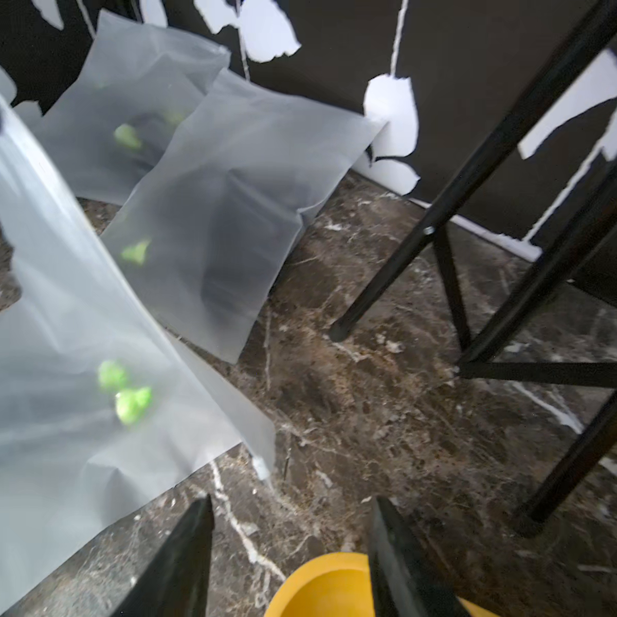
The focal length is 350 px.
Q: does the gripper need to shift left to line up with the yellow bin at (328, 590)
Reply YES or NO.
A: NO
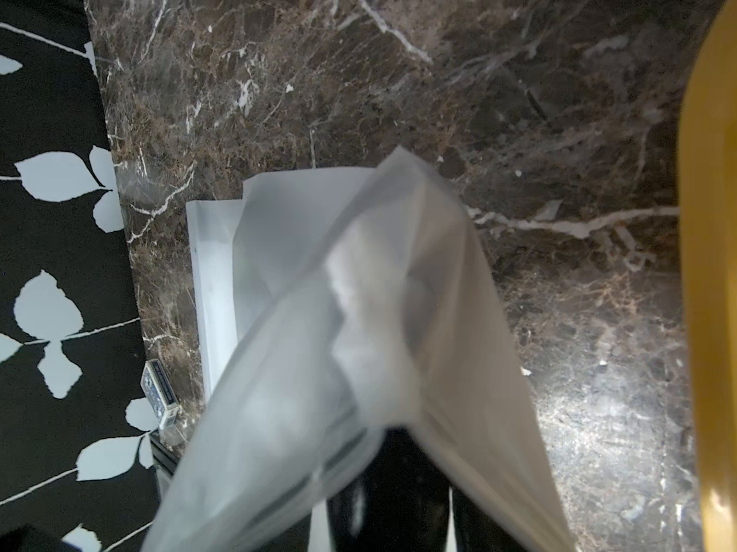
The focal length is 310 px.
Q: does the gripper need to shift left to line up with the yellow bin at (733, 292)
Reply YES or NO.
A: NO
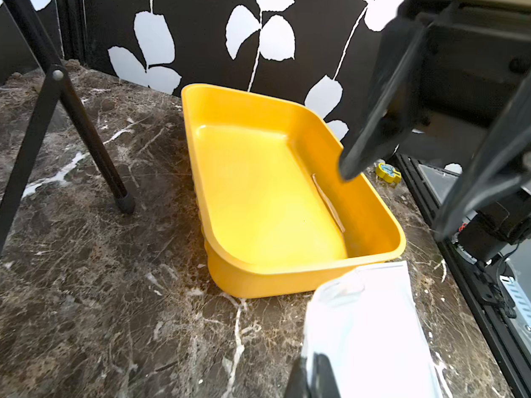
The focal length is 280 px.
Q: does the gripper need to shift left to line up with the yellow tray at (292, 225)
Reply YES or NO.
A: YES
